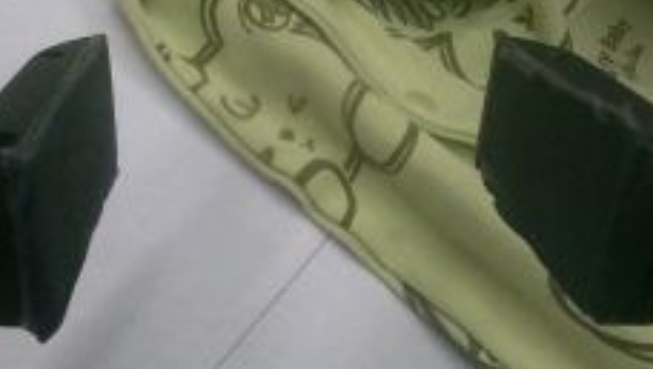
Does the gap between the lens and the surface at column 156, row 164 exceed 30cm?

No.

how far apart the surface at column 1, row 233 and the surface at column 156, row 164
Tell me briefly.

roughly 9cm

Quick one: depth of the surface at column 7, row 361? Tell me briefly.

The camera is 13cm from the surface at column 7, row 361.

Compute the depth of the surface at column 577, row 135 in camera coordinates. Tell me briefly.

Somewhere near 9cm.

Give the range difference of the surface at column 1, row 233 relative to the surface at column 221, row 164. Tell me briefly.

Depth difference is -9cm.

